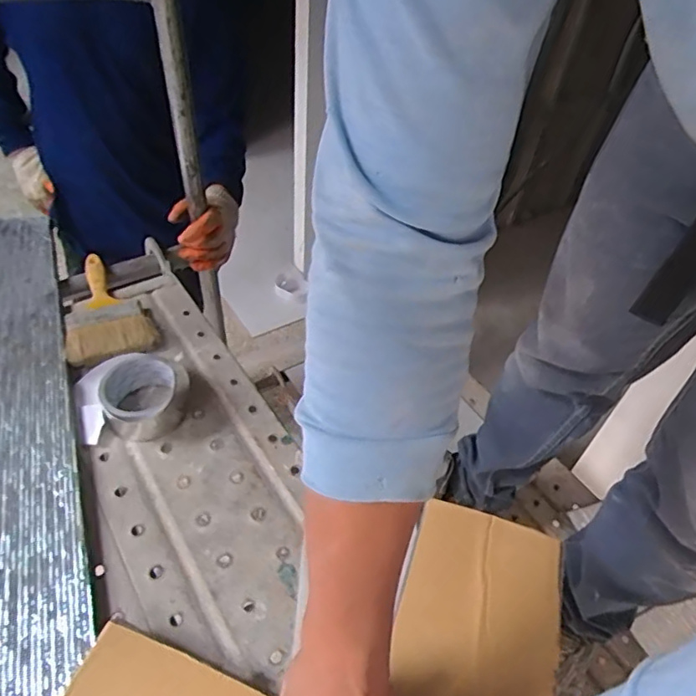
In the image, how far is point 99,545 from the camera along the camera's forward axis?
50.5cm

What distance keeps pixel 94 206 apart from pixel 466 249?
1.131m

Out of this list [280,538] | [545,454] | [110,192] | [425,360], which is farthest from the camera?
[110,192]

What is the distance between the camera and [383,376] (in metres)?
0.274

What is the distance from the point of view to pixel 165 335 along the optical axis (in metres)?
0.680

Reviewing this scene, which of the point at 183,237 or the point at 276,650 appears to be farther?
the point at 183,237

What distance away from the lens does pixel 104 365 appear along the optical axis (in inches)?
23.71

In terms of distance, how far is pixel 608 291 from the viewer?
543mm

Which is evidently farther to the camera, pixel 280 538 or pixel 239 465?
pixel 239 465

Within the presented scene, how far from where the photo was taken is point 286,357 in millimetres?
1685

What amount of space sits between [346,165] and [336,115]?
0.079 ft

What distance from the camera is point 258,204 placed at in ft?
6.198

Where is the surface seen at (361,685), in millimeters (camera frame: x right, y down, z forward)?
(8, 185, 291)

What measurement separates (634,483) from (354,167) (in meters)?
0.536

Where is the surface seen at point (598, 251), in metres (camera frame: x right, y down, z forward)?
(0.250, -0.096, 0.529)

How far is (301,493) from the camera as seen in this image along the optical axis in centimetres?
56.4

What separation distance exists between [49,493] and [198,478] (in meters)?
0.139

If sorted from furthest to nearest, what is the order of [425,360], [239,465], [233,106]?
1. [233,106]
2. [239,465]
3. [425,360]

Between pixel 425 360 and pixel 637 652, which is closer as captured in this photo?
pixel 425 360

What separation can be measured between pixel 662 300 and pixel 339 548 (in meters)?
0.364

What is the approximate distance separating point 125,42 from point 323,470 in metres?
1.166

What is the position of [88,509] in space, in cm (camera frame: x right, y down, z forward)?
(-25.8, 16.1, 52.7)

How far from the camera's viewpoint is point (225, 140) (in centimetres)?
98.8
